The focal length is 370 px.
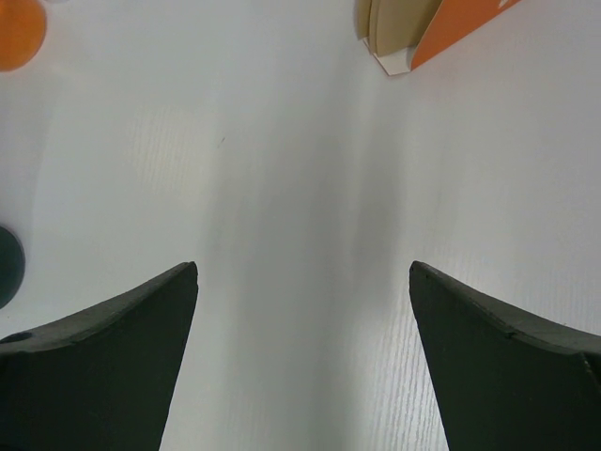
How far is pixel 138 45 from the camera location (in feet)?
1.141

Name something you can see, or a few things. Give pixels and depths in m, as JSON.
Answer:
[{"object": "coffee filters", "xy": [394, 26], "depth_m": 0.284}]

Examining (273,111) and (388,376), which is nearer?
(388,376)

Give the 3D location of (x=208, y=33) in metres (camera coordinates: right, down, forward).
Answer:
(-0.088, -0.179, 0.336)

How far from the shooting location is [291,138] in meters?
0.311

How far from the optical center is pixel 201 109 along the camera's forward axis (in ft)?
1.079

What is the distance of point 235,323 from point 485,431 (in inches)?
9.46

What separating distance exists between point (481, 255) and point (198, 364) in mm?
243

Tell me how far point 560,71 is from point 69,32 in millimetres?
446

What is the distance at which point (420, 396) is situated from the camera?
0.899 ft

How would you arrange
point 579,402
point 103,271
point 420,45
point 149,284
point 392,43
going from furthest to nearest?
point 103,271
point 392,43
point 420,45
point 149,284
point 579,402

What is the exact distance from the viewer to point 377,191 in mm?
294

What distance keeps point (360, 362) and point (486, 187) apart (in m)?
0.166

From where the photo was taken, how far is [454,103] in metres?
0.291

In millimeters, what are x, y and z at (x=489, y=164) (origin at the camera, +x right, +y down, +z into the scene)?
(143, -49, 281)

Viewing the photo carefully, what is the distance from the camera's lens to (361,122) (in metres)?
0.302

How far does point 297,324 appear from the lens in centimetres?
29.5

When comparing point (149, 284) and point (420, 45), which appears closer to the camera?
point (149, 284)
